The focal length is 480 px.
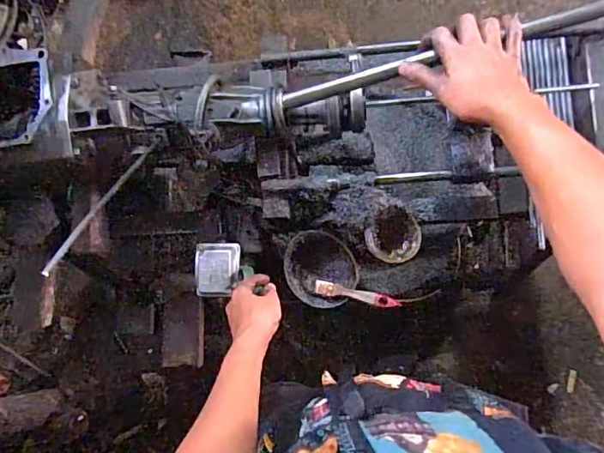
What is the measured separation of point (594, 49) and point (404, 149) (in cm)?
52.8

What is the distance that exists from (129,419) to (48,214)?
0.839 meters

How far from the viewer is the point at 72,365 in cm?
142.2

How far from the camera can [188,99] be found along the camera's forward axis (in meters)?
0.699

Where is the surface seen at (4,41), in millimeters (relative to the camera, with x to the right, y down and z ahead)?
(-992, -617, 1617)

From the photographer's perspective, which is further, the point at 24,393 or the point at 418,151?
the point at 24,393

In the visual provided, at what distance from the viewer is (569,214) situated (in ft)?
1.195

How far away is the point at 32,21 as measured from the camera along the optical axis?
1.638 meters

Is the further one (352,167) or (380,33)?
(380,33)

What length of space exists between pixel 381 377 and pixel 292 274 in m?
0.271

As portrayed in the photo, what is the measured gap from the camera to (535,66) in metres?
0.786

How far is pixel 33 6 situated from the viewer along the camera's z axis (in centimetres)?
163.4

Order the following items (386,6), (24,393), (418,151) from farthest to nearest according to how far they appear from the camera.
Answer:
(386,6) → (24,393) → (418,151)

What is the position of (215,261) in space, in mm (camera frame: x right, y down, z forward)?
(-140, 56, 785)

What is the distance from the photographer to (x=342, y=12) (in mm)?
1534

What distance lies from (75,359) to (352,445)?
1.283 meters

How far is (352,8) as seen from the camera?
1.537 meters

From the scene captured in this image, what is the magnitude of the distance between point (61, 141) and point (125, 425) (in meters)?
1.027

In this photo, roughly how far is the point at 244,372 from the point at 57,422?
3.773 ft

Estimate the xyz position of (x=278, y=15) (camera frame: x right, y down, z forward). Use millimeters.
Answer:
(-75, -674, 1545)

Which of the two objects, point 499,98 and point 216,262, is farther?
point 216,262

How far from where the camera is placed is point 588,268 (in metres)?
0.337

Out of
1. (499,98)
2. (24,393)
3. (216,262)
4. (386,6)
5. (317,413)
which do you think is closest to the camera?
(499,98)
